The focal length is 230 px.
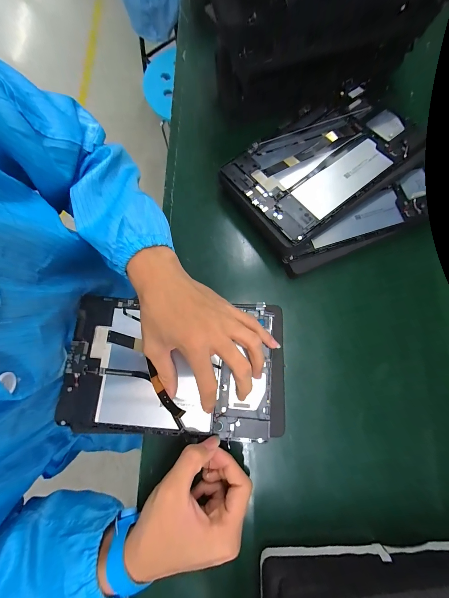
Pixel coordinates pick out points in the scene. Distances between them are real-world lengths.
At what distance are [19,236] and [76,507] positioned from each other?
0.979 feet

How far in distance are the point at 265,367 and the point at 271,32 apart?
0.421 m

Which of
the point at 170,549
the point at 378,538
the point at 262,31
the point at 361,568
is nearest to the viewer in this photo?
the point at 170,549

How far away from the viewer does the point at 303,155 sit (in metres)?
0.314

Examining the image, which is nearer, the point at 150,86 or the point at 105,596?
the point at 105,596

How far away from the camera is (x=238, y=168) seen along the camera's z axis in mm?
310

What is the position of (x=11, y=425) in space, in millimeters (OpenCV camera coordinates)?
(-197, 117, 216)

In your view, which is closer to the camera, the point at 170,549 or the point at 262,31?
the point at 170,549

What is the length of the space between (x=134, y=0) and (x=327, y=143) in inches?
44.27

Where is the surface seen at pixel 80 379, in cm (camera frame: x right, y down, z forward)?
(-16.9, 9.5, 27.4)

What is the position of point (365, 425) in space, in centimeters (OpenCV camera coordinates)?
(18.1, 16.2, 30.0)

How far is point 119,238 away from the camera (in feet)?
0.801

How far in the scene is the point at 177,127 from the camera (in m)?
0.387

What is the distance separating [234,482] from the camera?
23.2cm

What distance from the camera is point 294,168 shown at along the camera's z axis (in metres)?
0.310

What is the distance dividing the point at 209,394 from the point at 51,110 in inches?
12.92

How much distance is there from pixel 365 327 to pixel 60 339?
37.7 centimetres

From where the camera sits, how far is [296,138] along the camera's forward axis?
32.2 centimetres

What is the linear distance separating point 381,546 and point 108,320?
0.402 metres

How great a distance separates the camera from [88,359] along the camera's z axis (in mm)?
277

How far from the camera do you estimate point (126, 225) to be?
0.813 feet

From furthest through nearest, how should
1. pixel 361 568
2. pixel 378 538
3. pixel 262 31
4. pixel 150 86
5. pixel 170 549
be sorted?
1. pixel 150 86
2. pixel 262 31
3. pixel 378 538
4. pixel 361 568
5. pixel 170 549

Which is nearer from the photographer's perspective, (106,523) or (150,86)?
(106,523)
